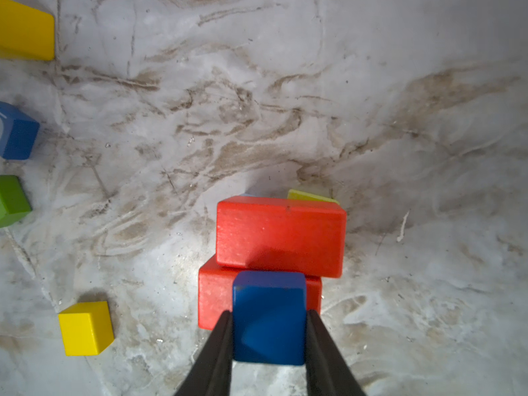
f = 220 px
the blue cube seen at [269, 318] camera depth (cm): 9
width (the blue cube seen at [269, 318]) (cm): 3
